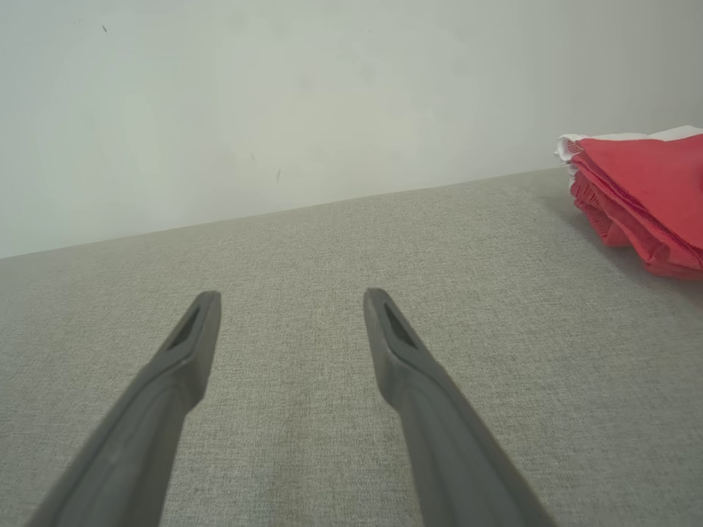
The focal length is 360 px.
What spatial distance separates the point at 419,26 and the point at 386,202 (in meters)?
0.248

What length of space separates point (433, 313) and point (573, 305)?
0.079 meters

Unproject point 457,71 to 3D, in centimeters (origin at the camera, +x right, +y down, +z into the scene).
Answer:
(13.6, -25.0, 50.0)

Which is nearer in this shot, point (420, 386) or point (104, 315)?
point (420, 386)

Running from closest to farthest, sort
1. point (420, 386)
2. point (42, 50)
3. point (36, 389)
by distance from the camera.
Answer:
1. point (420, 386)
2. point (36, 389)
3. point (42, 50)

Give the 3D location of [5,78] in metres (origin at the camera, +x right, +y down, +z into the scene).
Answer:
(-0.516, -0.282, 0.472)

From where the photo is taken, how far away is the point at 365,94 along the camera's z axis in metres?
0.509

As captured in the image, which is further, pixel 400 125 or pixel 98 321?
pixel 400 125

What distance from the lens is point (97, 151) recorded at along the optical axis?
1.730ft

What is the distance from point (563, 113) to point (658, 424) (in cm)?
48.4

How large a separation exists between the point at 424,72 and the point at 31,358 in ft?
1.755

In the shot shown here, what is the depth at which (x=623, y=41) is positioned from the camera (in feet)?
1.602

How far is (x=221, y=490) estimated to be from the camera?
148 millimetres

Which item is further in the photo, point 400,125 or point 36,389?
point 400,125

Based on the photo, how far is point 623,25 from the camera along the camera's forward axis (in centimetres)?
47.9

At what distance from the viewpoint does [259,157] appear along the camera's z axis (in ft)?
1.784

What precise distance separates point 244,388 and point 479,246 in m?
0.200

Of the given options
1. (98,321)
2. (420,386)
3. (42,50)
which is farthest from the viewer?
(42,50)

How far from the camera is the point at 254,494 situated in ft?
0.480

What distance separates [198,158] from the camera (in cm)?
54.1

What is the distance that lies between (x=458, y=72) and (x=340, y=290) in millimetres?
391

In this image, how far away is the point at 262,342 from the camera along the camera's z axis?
0.716 feet

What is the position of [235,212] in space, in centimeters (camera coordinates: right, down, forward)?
(-19.5, -8.7, 58.5)
